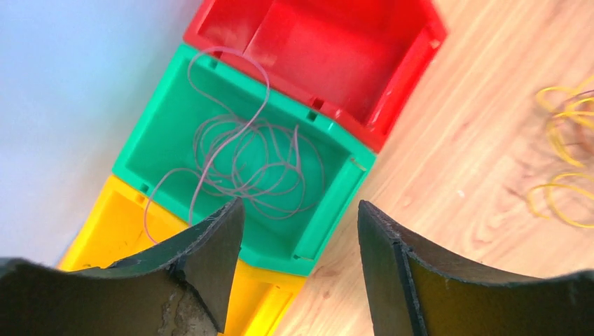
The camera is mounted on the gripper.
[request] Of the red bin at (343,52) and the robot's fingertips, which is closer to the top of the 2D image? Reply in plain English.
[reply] The red bin at (343,52) is closer to the top edge than the robot's fingertips.
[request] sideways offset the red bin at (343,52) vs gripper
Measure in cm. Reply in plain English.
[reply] The left-right offset of the red bin with respect to the end effector is 4.1 cm right.
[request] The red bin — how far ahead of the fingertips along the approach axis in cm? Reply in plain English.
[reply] The forward distance from the fingertips along the gripper's pointing direction to the red bin is 19.6 cm.
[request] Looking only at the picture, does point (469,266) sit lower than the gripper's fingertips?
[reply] Yes.
